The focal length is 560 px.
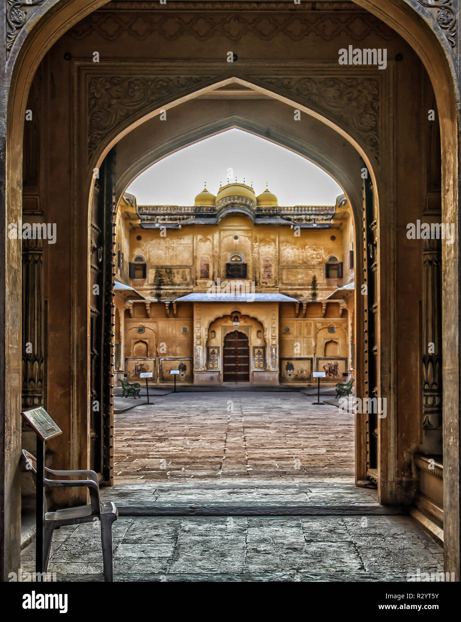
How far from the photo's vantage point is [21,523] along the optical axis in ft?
14.3

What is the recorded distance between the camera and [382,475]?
194 inches

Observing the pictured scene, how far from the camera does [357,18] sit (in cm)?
525

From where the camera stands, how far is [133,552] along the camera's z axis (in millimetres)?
3787

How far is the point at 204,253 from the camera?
76.4ft

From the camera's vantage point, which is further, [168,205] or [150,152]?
[168,205]

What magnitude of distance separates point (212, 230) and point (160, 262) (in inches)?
101

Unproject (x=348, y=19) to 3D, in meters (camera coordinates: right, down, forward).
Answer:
(1.11, -2.74, 5.26)

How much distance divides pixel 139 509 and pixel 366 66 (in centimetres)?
456

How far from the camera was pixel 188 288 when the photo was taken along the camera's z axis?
23.2 m

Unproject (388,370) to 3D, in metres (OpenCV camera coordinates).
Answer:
(1.42, 0.54, 5.02)

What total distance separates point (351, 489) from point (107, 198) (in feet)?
12.7

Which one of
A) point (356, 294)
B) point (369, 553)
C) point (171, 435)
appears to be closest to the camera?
point (369, 553)

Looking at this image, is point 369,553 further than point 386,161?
No

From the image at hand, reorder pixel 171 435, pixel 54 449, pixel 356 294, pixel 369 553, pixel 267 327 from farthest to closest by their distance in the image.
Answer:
pixel 267 327, pixel 171 435, pixel 356 294, pixel 54 449, pixel 369 553

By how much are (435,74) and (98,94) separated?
3.32 metres

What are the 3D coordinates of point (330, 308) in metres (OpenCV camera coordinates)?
(4.11, -0.12, 22.91)

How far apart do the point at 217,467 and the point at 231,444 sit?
179cm

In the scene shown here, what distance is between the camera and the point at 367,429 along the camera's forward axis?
5504 millimetres

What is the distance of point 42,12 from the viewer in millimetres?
2830

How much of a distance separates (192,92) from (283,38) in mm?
1000

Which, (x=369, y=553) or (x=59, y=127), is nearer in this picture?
(x=369, y=553)

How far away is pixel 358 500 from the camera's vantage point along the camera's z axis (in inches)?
199
